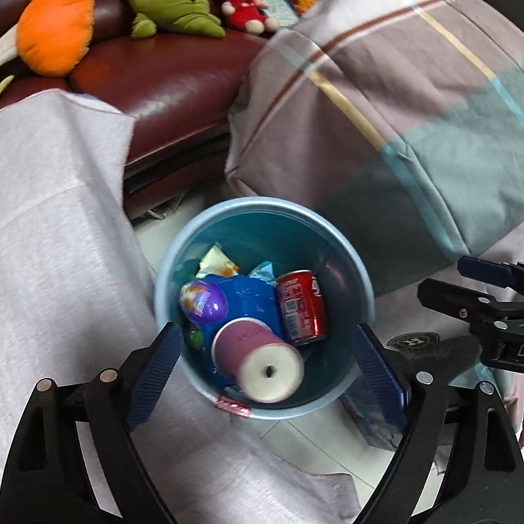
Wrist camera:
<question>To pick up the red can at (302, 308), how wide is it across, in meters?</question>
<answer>0.058 m</answer>
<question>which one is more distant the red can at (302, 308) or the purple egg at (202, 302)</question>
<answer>The red can</answer>
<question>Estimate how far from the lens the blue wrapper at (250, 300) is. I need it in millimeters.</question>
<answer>279 mm</answer>
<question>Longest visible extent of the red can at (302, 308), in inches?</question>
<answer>3.7 in</answer>
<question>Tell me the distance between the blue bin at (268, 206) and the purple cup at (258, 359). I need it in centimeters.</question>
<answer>16.7 cm</answer>
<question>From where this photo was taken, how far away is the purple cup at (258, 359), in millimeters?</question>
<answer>184 mm</answer>
